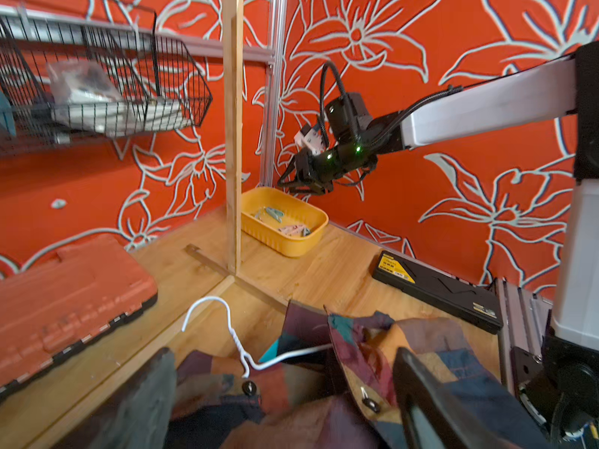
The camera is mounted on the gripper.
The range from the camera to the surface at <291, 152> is 33.3 in.
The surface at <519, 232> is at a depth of 23.8 in.
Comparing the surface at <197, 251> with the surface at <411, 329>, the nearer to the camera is the surface at <411, 329>.
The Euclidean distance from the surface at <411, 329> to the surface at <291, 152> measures 27.1 in.
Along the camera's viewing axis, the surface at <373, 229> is 31.0 in out.
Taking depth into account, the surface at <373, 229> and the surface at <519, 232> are 13.0 in apart.
